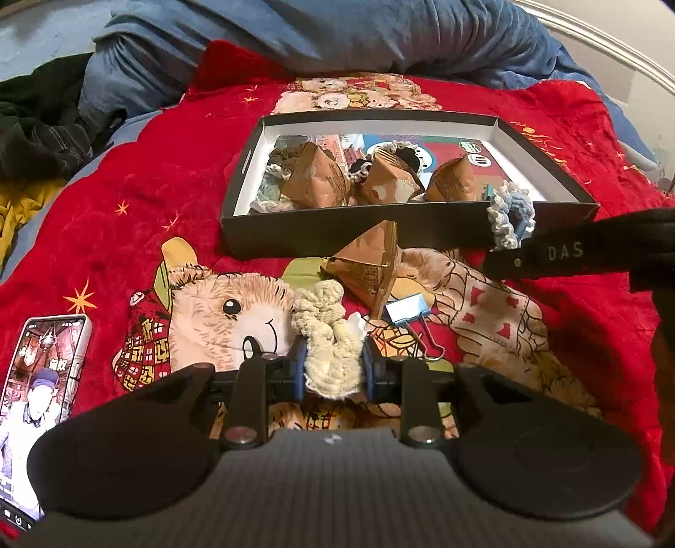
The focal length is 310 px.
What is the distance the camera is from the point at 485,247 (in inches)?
9.10

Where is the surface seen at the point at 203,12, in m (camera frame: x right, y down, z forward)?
(-0.264, -0.519, 0.435)

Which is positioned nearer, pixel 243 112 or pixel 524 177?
pixel 524 177

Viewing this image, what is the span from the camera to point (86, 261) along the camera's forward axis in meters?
0.208

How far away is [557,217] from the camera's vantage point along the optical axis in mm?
215

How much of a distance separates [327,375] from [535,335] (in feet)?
0.459

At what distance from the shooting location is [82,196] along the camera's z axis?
27.4 centimetres

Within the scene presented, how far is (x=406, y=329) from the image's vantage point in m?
0.185

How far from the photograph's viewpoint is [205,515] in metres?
0.036

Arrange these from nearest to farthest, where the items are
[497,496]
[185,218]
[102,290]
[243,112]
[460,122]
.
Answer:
[497,496], [102,290], [185,218], [460,122], [243,112]

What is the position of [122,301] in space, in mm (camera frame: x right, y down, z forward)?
(-149, 23, 186)

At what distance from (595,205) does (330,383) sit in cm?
27.3

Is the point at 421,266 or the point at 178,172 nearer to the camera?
the point at 421,266

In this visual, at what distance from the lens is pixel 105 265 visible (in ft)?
0.681

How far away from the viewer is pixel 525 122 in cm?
46.1

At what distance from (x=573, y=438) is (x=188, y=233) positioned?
272 mm

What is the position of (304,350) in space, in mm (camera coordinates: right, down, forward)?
(-13, 36, 134)

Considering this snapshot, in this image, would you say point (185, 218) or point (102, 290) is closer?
point (102, 290)

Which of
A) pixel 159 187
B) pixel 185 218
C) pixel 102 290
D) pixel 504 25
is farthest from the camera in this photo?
pixel 504 25

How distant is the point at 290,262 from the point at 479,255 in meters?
0.143

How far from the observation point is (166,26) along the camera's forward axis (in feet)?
1.385

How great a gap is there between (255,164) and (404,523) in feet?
1.053

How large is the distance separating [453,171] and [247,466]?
0.794 feet
